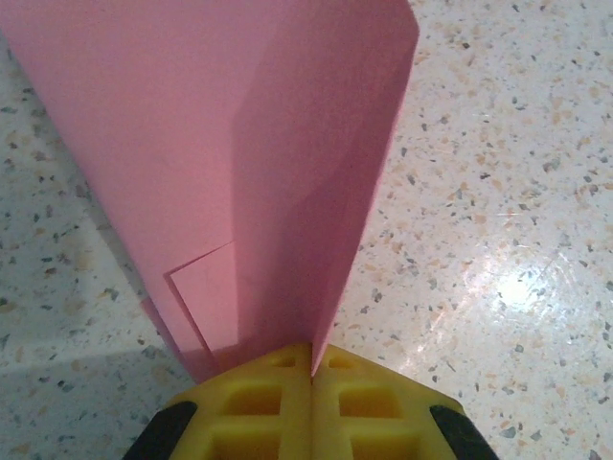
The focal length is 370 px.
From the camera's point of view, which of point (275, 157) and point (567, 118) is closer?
point (275, 157)

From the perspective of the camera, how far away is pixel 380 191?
0.342 ft

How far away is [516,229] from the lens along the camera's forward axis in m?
0.107

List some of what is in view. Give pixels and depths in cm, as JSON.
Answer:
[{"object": "paper plane", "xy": [230, 143], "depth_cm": 9.1}]

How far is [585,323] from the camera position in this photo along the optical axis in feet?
0.345

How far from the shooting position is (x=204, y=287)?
8.8 centimetres

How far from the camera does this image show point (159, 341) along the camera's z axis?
0.307 feet

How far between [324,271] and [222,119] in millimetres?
45

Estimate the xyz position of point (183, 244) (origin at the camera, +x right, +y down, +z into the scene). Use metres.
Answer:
(-0.029, 0.004, 0.088)

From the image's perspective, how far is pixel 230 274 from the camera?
0.089 meters

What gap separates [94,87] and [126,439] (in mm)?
86

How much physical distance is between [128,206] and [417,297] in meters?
0.078

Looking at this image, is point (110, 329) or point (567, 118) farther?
point (567, 118)

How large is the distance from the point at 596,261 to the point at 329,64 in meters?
0.095

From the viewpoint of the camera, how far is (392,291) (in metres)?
0.101

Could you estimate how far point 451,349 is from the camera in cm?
10.1

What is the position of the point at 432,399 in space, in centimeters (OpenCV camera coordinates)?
(2.2, 3.0, 6.6)
